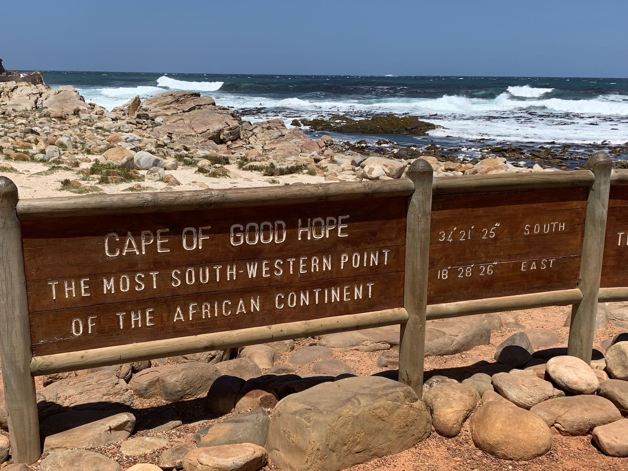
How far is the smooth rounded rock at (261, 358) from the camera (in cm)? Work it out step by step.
Endpoints: (242, 348), (273, 365)
Real size ≈ 30.7 cm
Apparent size = sqrt((273 - 242)^2 + (365 - 348)^2) = 35 px
Focal length ≈ 650 px
Distance = focal length * real size / apparent size = 650 * 30.7 / 35 = 570.1 cm
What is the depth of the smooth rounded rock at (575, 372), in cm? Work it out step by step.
Endpoints: (549, 359), (595, 391)
Real size ≈ 37.1 cm
Apparent size = sqrt((595 - 549)^2 + (391 - 359)^2) = 56 px
Distance = focal length * real size / apparent size = 650 * 37.1 / 56 = 430.6 cm
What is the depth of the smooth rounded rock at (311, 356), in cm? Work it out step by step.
Endpoints: (289, 361), (330, 348)
Real size ≈ 38.0 cm
Apparent size = sqrt((330 - 289)^2 + (361 - 348)^2) = 43 px
Distance = focal length * real size / apparent size = 650 * 38.0 / 43 = 574.4 cm
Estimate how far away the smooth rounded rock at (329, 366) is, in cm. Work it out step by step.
Endpoints: (312, 365), (351, 372)
Real size ≈ 32.2 cm
Apparent size = sqrt((351 - 312)^2 + (372 - 365)^2) = 40 px
Distance = focal length * real size / apparent size = 650 * 32.2 / 40 = 523.3 cm
